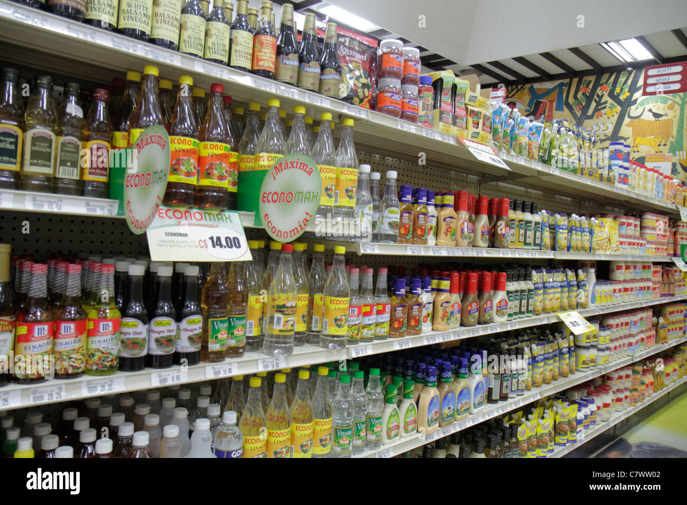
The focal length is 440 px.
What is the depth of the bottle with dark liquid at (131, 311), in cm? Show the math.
Edges: (137, 263), (133, 371)
Real span: about 31.1 cm
Span in the image = sqrt((137 - 133)^2 + (371 - 263)^2) = 108 px
Distance = focal length * real span / span in the image = 440 * 31.1 / 108 = 126.7 cm
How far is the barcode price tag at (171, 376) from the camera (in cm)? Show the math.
Edges: (150, 380), (187, 375)
Real span: about 10.9 cm
Span in the image = sqrt((187 - 150)^2 + (380 - 375)^2) = 37 px
Distance = focal length * real span / span in the image = 440 * 10.9 / 37 = 129.6 cm
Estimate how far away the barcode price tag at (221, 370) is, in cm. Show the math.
Edges: (205, 372), (237, 368)
Real span: about 10.4 cm
Span in the image = sqrt((237 - 205)^2 + (372 - 368)^2) = 32 px
Distance = focal length * real span / span in the image = 440 * 10.4 / 32 = 143.0 cm
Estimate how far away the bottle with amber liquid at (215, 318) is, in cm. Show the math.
Edges: (216, 261), (216, 362)
Real span: about 33.3 cm
Span in the image = 362 - 261 = 101 px
Distance = focal length * real span / span in the image = 440 * 33.3 / 101 = 145.1 cm
